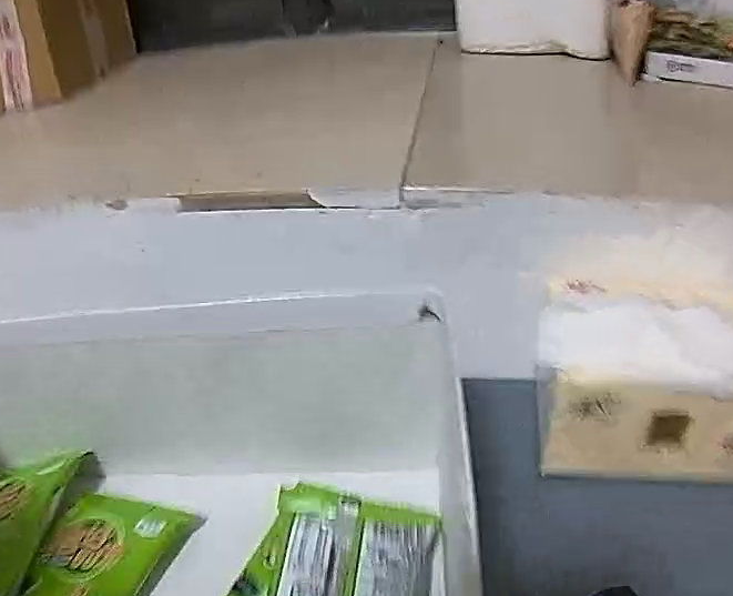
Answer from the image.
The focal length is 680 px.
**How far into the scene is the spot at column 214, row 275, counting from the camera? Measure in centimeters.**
About 44.3 cm

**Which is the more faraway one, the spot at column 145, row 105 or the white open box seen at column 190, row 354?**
The spot at column 145, row 105

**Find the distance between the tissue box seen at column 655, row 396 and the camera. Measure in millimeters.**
About 320 mm

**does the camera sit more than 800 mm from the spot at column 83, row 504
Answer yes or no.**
No

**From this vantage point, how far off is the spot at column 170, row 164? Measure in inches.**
About 18.7 in

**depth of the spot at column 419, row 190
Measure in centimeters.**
About 39.6 cm

